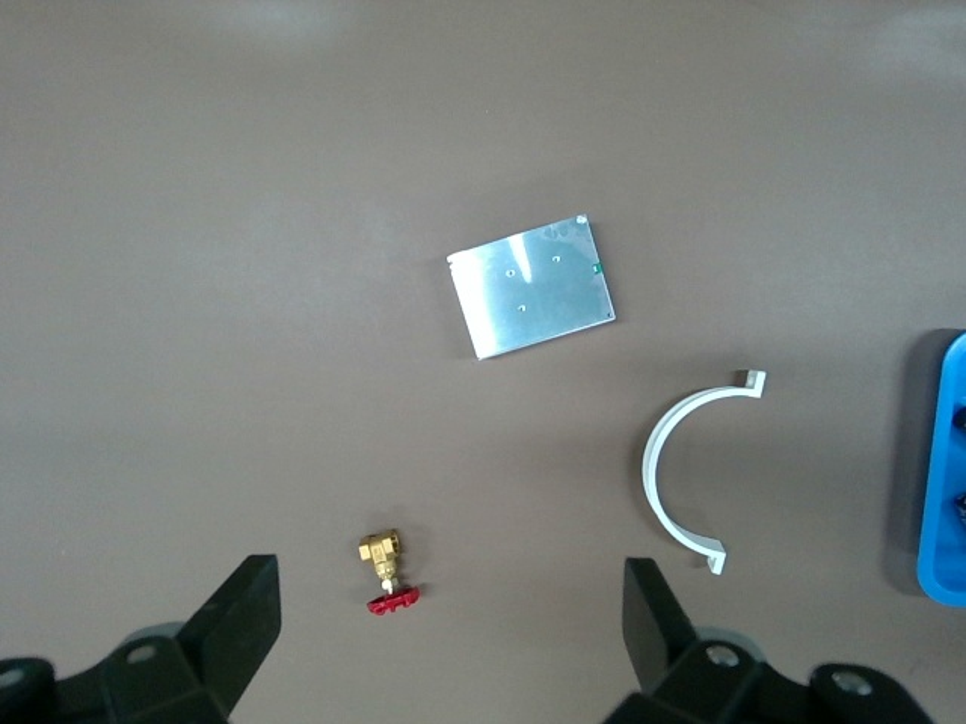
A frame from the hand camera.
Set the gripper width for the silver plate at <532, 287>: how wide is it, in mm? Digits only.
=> 131
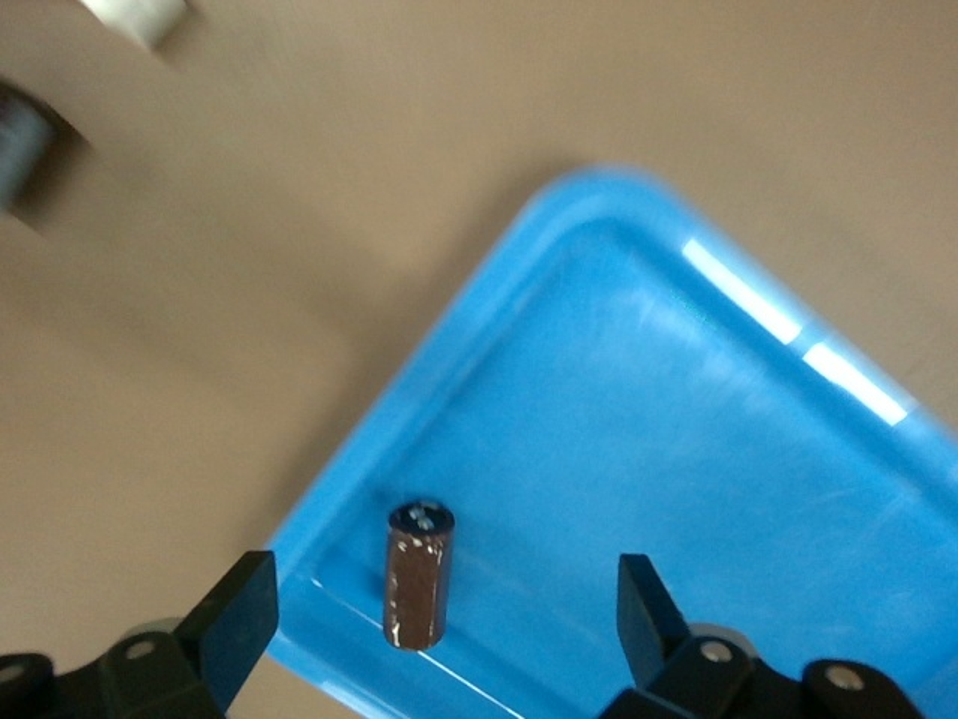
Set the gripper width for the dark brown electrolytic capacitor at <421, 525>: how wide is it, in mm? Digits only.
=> 26
